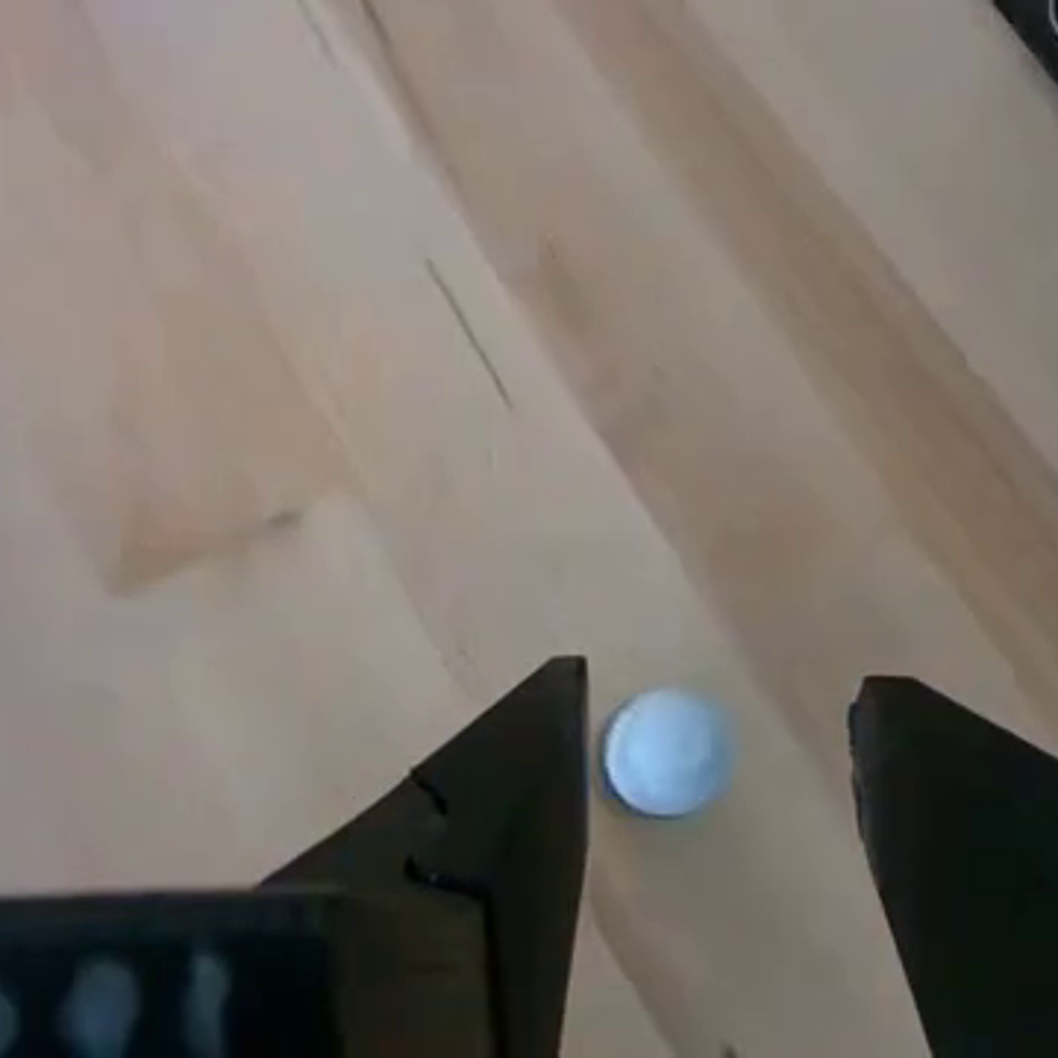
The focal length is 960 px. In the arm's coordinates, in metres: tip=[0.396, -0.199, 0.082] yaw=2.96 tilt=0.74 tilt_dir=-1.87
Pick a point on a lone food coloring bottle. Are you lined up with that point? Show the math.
Lone food coloring bottle: pixel (662, 753)
Spot straight below the gripper: (703, 737)
Error right in the image: about -0.006 m
Error up in the image: about -0.002 m
Image right, in the arm's axes = (cos(yaw), sin(yaw)) = (cos(2.96), sin(2.96)) = (-0.984, 0.181)
Image up, in the arm's axes = (-sin(yaw), cos(yaw)) = (-0.181, -0.984)
Move = error right * image right + error up * image up = -0.006 * (-0.984, 0.181) + (-0.002) * (-0.181, -0.984) = (0.006, 0.001) m
New position = tip + move = (0.396, -0.199) + (0.006, 0.001) = (0.402, -0.198) m
Length of the move = sqrt(0.006^2 + 0.001^2) = 0.006 m
Lined up (within 0.02 m)? 0.006 < 0.02, so yes
